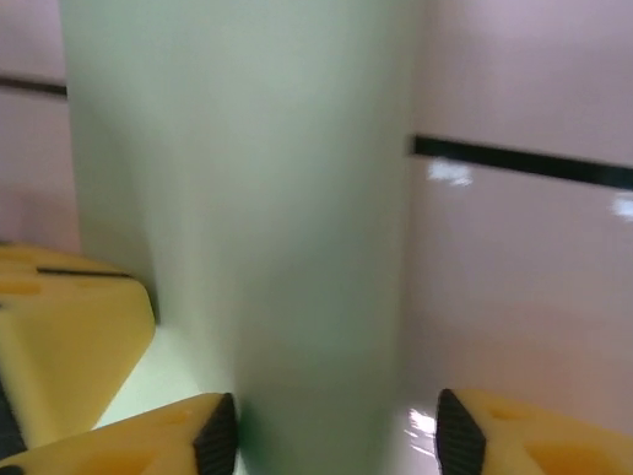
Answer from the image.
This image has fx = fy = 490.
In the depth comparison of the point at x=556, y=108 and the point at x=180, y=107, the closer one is the point at x=556, y=108.
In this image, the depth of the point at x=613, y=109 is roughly 7.8 cm.
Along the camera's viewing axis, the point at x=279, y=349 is 10.6 cm out.
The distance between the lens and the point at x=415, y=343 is 9.8 cm.
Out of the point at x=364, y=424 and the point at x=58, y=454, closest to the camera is the point at x=58, y=454.
